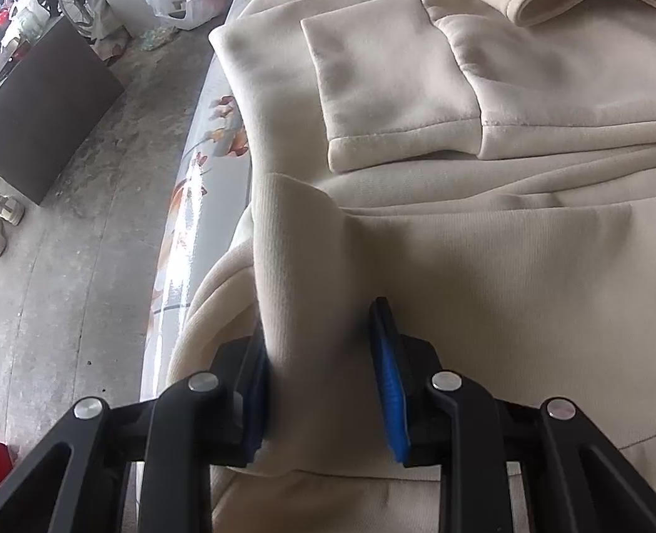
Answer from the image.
> Between pixel 582,57 and pixel 30,223, how far is it (cm)? No need to be exact. Write numbers in words.
one hundred fifty centimetres
> Of the two, pixel 238,347 and pixel 366,102, which is closest to the camera?
pixel 238,347
> Pixel 171,79 and pixel 343,471: which of them is farther from the lens?
pixel 171,79
> Which one is closer to the lens, pixel 582,57 or pixel 30,223, in this image?
pixel 582,57
> Is pixel 610,334 less than 6 centimetres from the camera? True or false?
false
> Taking depth into account, what's the distance between pixel 366,102 and pixel 610,334 (cm)? No need to be exact. Write numbers in words.
fourteen centimetres
